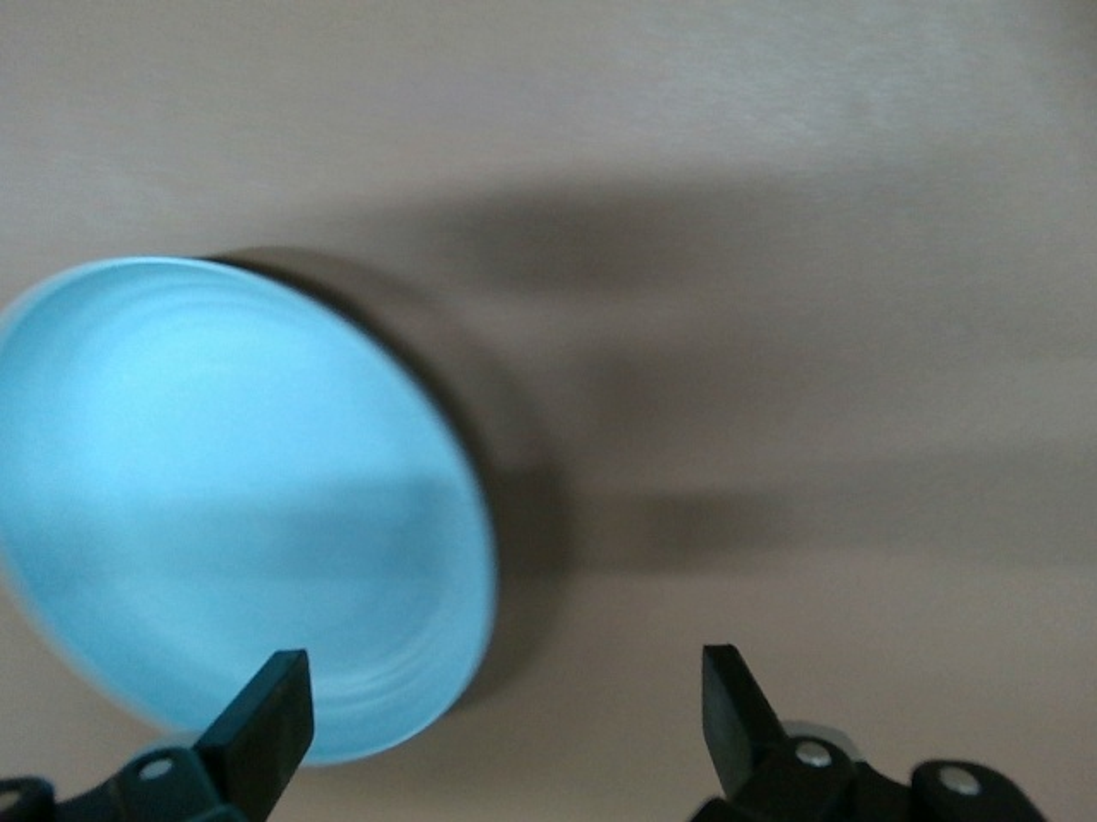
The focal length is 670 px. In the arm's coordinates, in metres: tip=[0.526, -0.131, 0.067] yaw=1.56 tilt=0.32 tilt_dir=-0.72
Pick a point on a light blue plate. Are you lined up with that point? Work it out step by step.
Light blue plate: pixel (233, 487)
Spot straight below the gripper: (563, 514)
Gap right in the image ~ -0.127 m
Gap up in the image ~ 0.000 m
Image right, in the arm's axes = (cos(yaw), sin(yaw)) = (cos(1.56), sin(1.56)) = (0.011, 1.000)
Image up, in the arm's axes = (-sin(yaw), cos(yaw)) = (-1.000, 0.011)
Move = gap right * image right + gap up * image up = -0.127 * (0.011, 1.000) + 0.000 * (-1.000, 0.011) = (-0.001, -0.127) m
Goal = tip + move = (0.526, -0.131) + (-0.001, -0.127) = (0.525, -0.258) m
Distance to move = sqrt((-0.001)**2 + (-0.127)**2) = 0.127 m
Lined up (within 0.02 m)? 0.127 >= 0.02, so no
